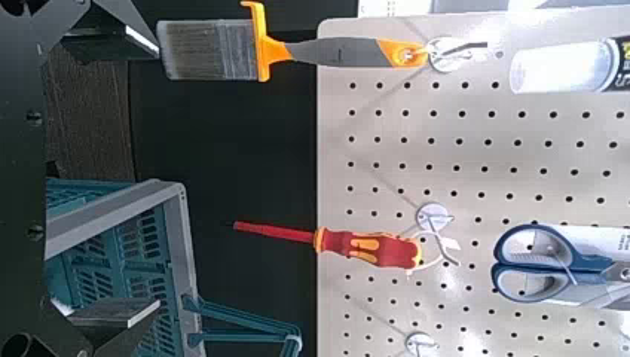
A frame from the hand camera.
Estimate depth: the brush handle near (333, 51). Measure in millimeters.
Roughly 269mm.
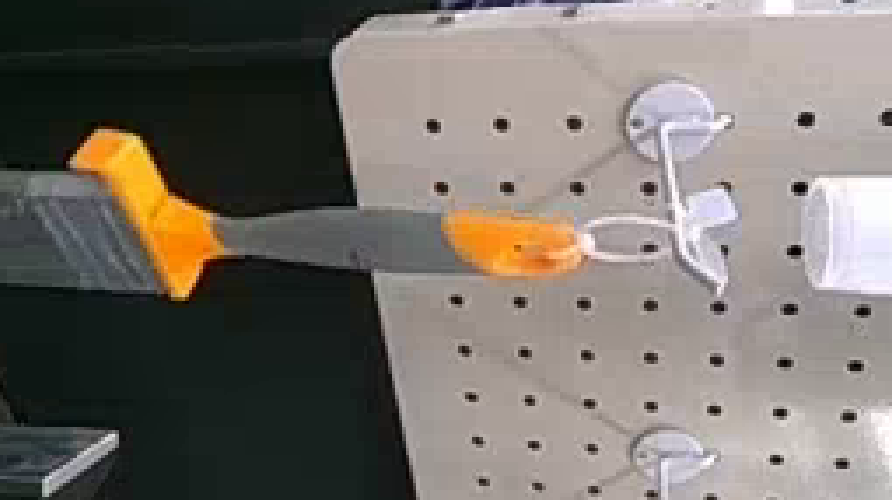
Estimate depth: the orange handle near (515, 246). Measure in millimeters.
Roughly 232mm.
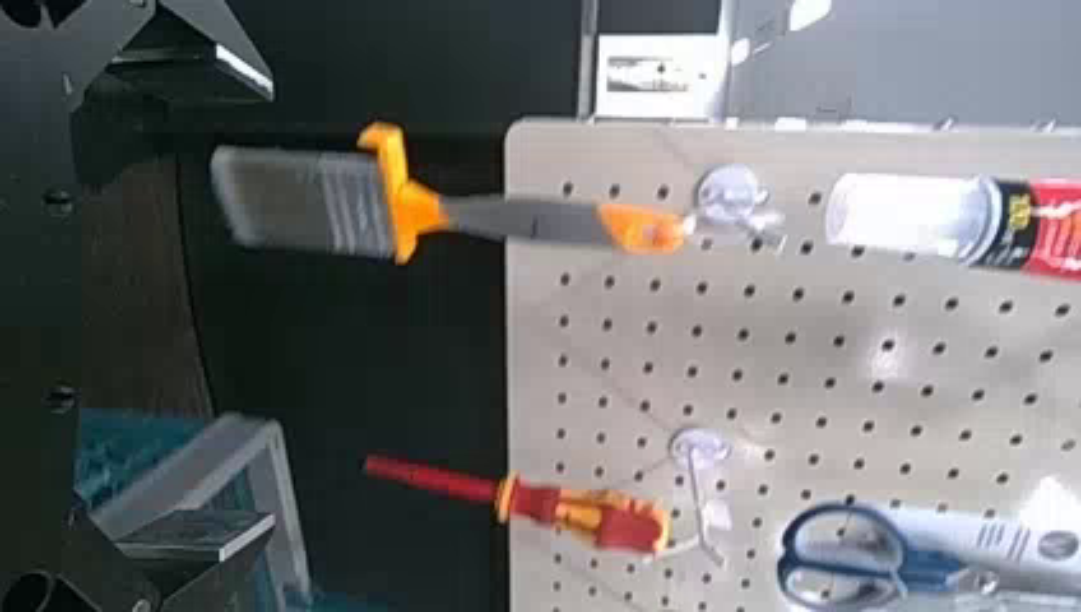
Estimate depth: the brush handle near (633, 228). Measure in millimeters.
Roughly 259mm.
